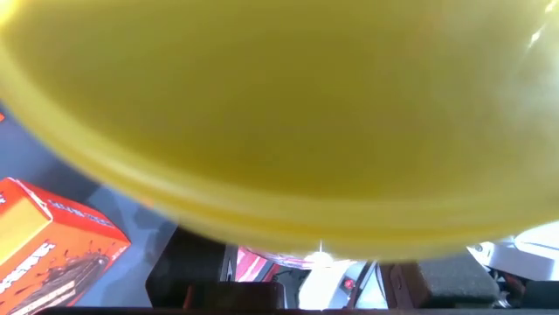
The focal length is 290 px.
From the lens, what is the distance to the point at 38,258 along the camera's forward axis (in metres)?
0.156

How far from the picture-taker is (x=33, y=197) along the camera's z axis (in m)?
0.154

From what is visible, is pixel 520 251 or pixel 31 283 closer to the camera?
pixel 31 283

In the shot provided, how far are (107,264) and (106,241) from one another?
3.3 centimetres

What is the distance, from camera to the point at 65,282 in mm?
189

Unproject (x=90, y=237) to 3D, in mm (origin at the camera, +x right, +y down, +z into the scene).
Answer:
(-123, 50, 183)

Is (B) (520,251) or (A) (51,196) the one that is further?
(B) (520,251)

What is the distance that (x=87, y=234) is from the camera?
0.180 m

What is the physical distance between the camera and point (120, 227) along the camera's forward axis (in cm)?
23.5

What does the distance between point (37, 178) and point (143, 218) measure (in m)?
0.104

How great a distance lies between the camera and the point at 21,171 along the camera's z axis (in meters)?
0.249

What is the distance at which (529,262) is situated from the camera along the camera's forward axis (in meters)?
0.345

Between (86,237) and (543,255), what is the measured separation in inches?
18.89

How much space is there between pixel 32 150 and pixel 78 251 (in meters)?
0.139

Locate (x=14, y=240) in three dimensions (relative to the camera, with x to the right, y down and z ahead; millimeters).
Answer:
(-132, 40, 140)

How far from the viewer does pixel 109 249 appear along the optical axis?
8.32 inches

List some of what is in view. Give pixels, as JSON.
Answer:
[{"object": "yellow lid", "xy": [279, 114]}]
